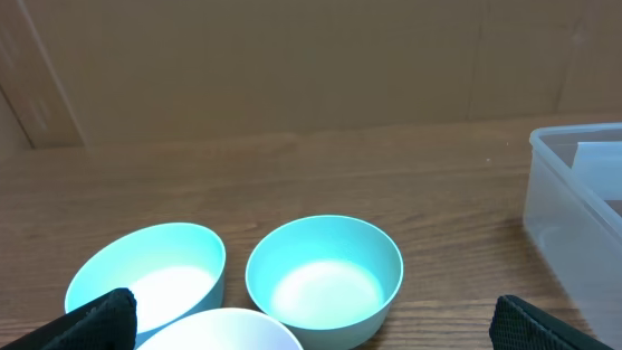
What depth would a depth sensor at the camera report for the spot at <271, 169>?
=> 51.2 cm.
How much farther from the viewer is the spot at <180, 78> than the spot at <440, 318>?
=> 29.7 cm.
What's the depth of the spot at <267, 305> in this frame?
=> 28.4 cm.
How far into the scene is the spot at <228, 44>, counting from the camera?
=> 54.7 cm.
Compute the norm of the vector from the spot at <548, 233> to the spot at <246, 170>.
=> 36.8 cm.
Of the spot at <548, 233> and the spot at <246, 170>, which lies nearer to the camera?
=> The spot at <548, 233>.
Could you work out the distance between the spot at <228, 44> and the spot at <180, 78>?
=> 9.8 cm.
